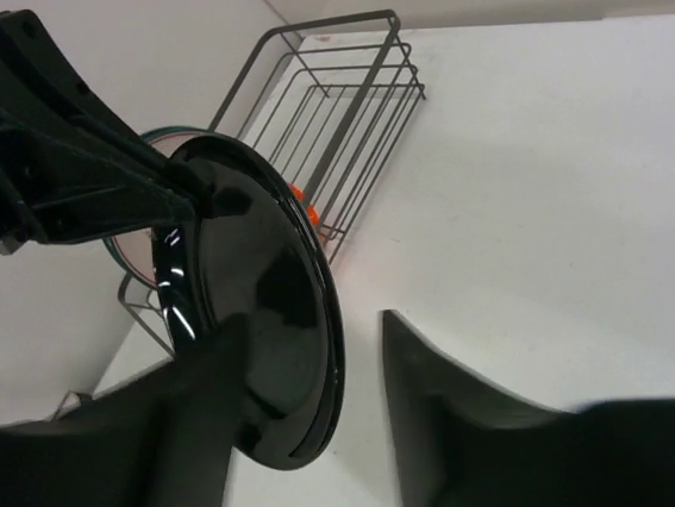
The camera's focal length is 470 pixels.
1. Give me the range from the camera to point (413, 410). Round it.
0.08 m
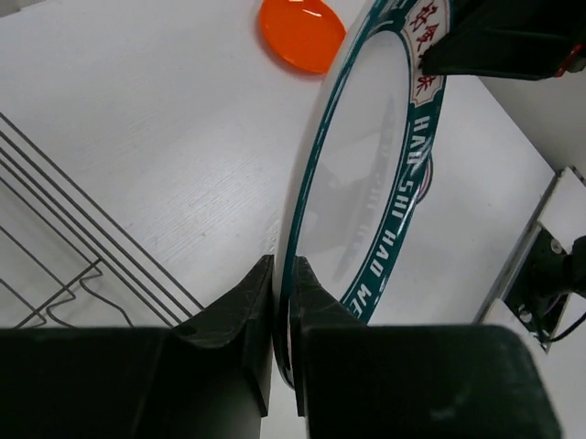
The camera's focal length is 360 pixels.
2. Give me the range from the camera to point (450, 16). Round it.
0.18 m
